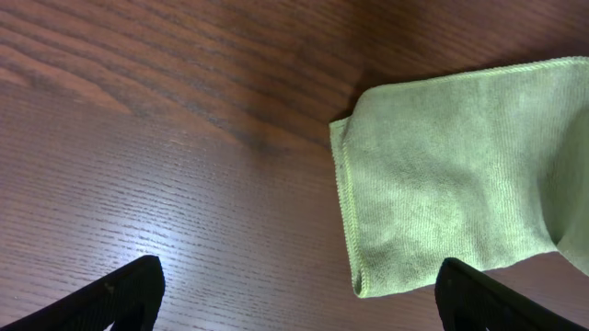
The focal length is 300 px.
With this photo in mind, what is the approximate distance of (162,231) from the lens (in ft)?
0.663

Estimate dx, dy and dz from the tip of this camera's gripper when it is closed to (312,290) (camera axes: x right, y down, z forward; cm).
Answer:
(1.3, 6.0, 13.0)

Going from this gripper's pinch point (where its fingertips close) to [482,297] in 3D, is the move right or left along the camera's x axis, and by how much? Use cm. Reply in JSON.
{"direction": "right", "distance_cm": 4.6}

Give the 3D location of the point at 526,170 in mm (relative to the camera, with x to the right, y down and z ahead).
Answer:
(186, 4, 239)

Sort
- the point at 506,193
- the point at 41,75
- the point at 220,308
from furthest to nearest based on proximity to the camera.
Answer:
the point at 506,193 > the point at 220,308 > the point at 41,75

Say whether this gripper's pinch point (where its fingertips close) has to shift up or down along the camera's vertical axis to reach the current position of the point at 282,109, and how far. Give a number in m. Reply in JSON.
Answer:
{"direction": "up", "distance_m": 0.072}

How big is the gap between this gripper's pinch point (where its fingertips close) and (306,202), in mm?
121

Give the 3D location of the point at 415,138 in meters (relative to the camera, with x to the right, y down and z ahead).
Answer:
(0.086, -0.020, 0.217)

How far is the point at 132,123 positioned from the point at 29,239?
9.9 centimetres

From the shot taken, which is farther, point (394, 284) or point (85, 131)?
point (394, 284)

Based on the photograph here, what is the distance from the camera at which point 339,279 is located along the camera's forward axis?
0.748 feet

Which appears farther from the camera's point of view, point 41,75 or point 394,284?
point 394,284

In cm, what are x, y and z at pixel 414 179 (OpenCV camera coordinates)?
(8.7, 1.0, 21.9)

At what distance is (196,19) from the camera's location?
18.9cm

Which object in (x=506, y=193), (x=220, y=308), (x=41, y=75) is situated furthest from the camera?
(x=506, y=193)

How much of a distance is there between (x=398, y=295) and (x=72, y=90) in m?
0.272

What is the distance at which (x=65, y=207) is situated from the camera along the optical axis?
0.190 meters

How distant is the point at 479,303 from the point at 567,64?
248 millimetres

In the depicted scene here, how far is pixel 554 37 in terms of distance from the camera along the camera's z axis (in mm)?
232

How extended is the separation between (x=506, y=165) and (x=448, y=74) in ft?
0.286

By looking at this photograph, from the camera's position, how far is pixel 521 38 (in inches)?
8.97

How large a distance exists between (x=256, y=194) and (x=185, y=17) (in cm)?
12.3

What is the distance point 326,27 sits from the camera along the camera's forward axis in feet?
0.665

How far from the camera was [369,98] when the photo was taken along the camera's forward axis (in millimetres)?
204

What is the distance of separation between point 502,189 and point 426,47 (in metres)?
0.128

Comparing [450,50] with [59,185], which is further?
[450,50]

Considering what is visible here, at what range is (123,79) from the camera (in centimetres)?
18.7
